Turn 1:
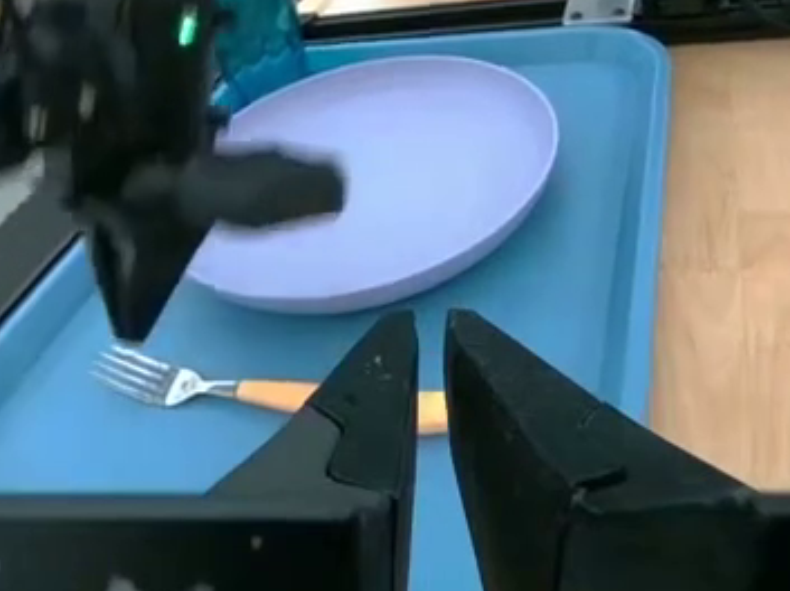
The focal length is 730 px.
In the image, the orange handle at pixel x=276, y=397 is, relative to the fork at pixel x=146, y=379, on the right.
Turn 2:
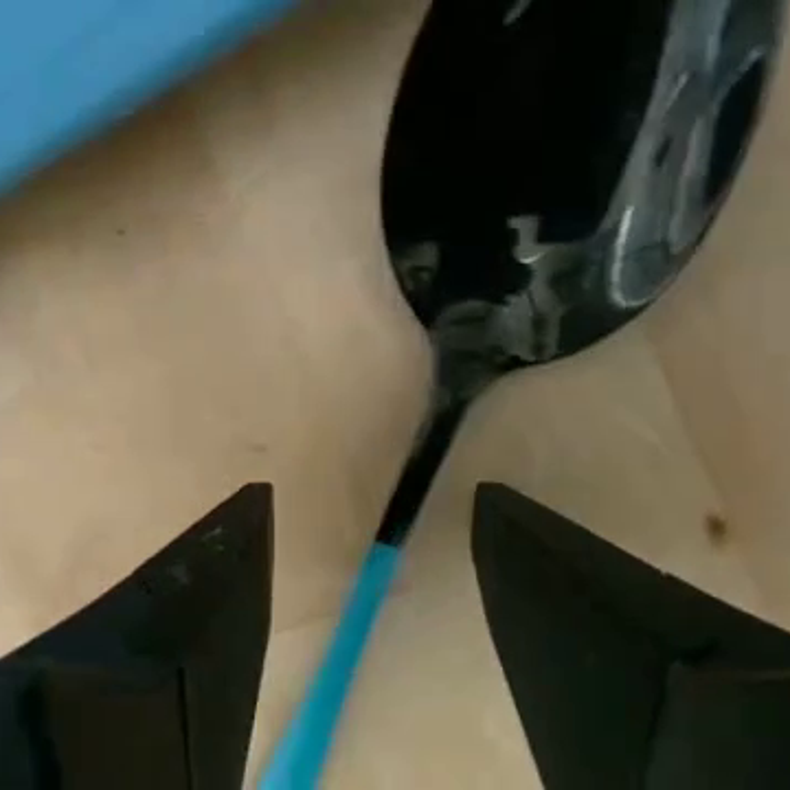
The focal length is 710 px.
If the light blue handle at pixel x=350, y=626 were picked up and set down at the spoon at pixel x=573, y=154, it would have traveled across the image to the right.
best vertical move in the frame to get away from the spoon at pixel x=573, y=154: down
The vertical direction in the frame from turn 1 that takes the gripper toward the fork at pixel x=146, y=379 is down.
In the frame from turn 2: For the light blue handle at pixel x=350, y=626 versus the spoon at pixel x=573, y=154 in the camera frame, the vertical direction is down.
